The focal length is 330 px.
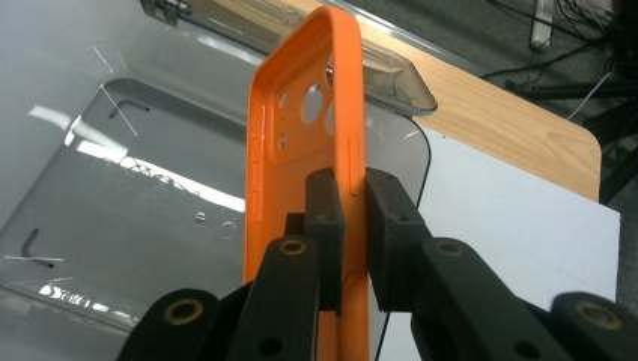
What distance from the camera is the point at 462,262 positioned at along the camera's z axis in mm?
64

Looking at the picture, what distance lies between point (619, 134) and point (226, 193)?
130.5cm

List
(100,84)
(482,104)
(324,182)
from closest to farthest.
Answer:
1. (324,182)
2. (100,84)
3. (482,104)

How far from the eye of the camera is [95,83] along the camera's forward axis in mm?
250

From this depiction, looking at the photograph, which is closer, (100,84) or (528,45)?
(100,84)

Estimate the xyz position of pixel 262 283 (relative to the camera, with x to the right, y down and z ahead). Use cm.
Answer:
(-1.0, 1.9, 6.0)

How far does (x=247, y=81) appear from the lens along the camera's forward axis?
0.276 metres

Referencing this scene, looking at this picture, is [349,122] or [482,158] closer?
[349,122]

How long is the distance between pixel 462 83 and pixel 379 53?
0.327ft

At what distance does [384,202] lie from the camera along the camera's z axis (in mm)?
82

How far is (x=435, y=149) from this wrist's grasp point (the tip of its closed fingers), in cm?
21.2

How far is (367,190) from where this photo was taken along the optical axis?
93 mm

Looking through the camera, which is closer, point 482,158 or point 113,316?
point 113,316

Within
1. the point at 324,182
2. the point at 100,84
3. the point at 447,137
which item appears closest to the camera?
the point at 324,182

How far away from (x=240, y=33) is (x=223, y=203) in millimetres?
121

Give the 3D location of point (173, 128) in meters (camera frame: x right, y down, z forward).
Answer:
(-0.112, -0.040, 0.253)

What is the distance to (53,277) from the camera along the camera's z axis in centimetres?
21.0

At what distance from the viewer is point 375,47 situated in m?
0.329

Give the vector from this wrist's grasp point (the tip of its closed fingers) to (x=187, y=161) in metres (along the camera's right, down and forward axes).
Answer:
(-0.108, -0.020, 0.136)

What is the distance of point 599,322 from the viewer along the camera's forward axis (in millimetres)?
53

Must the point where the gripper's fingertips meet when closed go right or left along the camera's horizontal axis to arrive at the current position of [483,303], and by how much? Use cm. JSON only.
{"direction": "right", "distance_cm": 1.8}

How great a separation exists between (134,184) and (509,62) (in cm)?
136.8

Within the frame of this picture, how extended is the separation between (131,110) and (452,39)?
121.8 centimetres

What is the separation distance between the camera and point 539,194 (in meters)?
0.306

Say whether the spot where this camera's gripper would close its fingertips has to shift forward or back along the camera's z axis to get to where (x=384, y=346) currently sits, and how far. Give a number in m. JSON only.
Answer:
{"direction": "forward", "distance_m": 0.132}

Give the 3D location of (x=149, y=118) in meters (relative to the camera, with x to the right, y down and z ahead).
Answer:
(-0.130, -0.048, 0.251)

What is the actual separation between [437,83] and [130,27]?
0.955 ft
